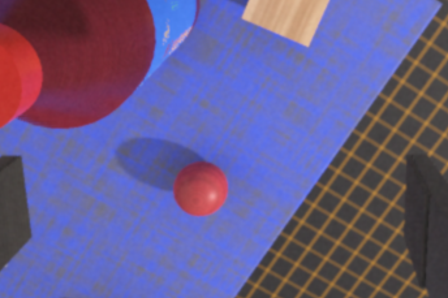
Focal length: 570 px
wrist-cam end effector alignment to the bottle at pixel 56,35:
Left: 5.5 cm, up: 3.5 cm.
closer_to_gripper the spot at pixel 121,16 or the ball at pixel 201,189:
The spot at pixel 121,16.
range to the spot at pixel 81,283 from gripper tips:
28.8 cm.
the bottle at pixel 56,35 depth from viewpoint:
17.8 cm.
